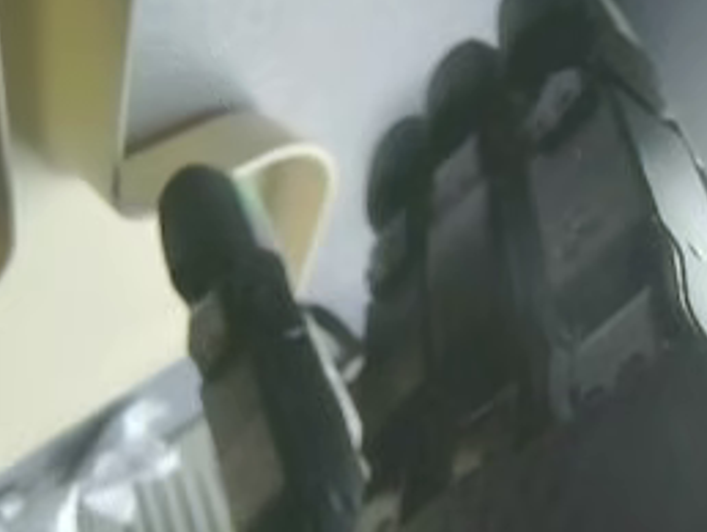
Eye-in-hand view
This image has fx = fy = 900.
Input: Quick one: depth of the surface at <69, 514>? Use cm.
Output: Around 26.4 centimetres.
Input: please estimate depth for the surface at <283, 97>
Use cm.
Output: About 25.0 centimetres.
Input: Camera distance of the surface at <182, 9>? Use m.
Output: It's roughly 0.199 metres from the lens.
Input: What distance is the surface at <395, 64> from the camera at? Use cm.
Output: Its depth is about 28.5 centimetres.
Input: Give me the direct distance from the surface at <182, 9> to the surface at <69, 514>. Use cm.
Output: My estimate is 15.1 centimetres.
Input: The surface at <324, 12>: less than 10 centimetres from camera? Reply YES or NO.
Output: NO
